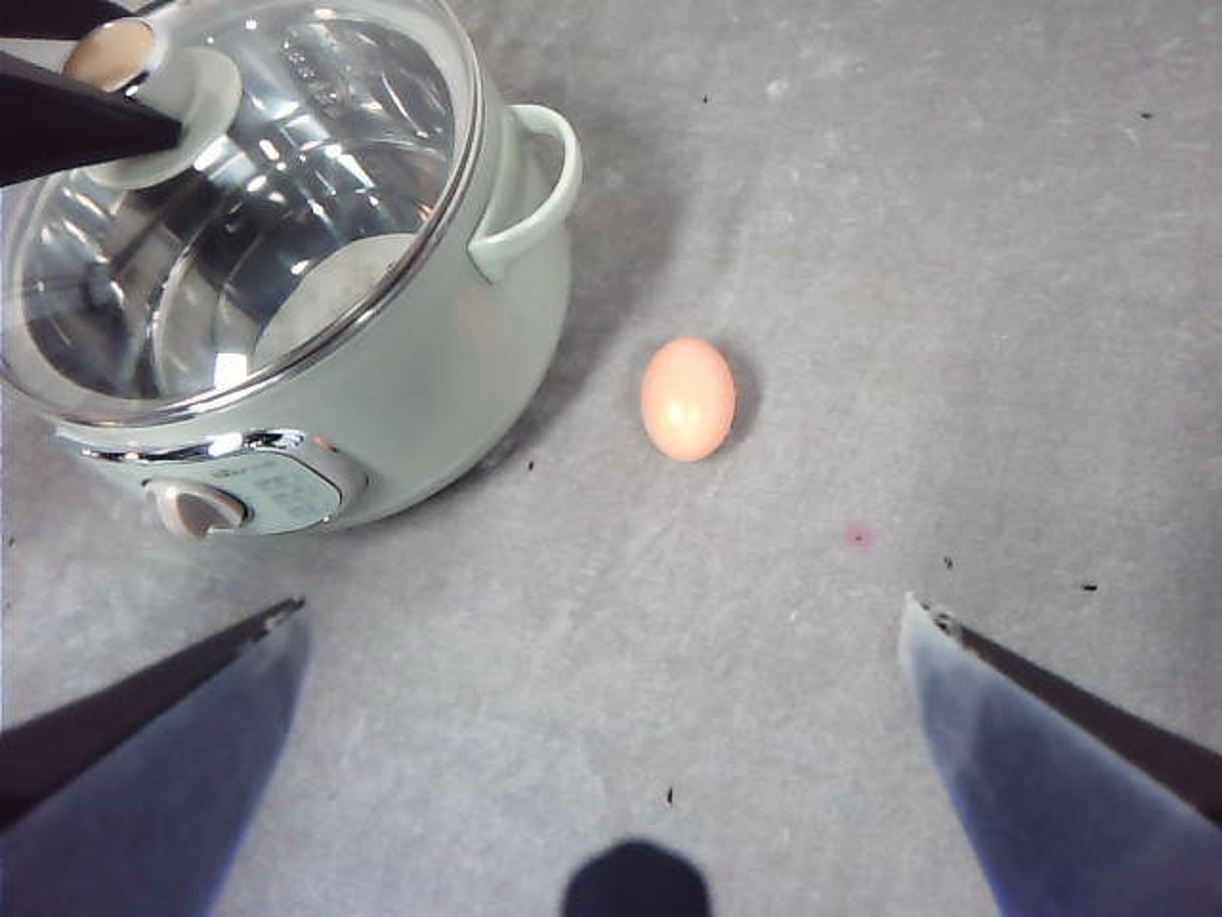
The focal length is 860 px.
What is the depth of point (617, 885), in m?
0.334
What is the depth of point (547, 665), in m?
0.376
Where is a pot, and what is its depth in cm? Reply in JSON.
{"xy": [403, 362], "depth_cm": 32.4}
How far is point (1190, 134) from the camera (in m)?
0.408
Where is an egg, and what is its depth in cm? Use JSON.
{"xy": [690, 400], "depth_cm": 37.3}
